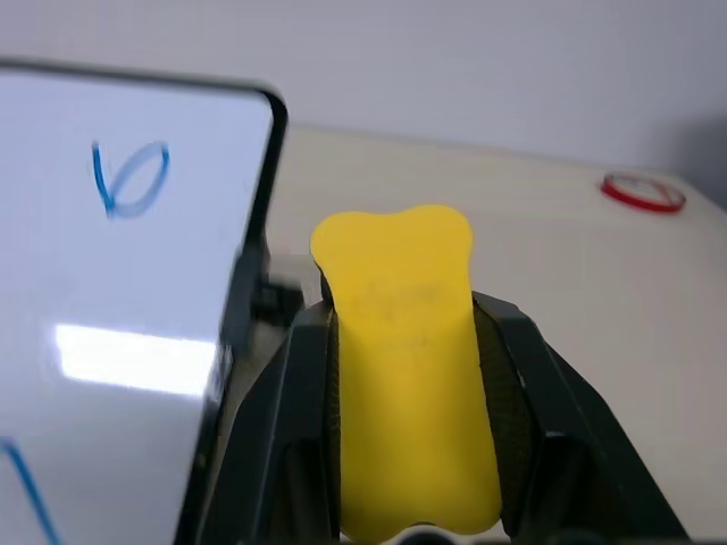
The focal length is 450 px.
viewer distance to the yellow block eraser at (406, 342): 3.5 in
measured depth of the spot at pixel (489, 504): 3.0 in
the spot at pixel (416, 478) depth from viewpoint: 3.1 in
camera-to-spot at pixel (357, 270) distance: 3.8 in
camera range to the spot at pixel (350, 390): 3.4 in
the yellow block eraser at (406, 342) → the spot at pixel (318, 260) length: 1.0 in
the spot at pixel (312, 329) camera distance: 3.2 in
